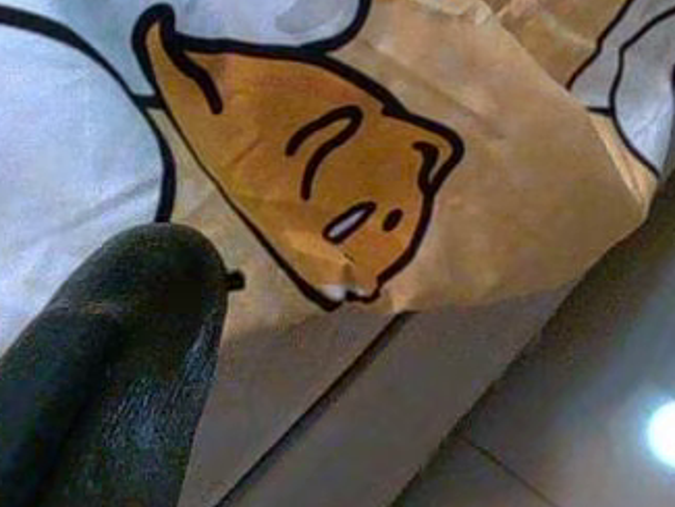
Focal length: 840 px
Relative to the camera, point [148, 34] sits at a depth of 31.6 cm.
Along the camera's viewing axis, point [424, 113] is 37.3 cm out.
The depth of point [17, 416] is 6.7 cm.
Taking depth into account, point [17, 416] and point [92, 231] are 23.7 cm apart.
